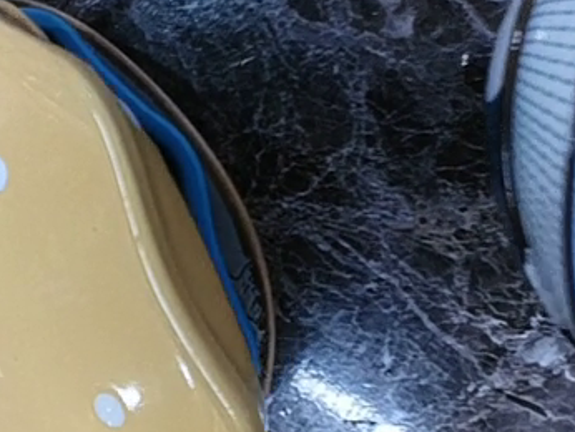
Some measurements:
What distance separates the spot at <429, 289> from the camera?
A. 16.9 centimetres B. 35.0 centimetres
A.
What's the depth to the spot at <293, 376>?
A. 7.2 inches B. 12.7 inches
A.
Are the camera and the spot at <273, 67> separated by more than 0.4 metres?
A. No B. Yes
A.
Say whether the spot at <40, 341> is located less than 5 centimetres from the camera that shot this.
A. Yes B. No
B.
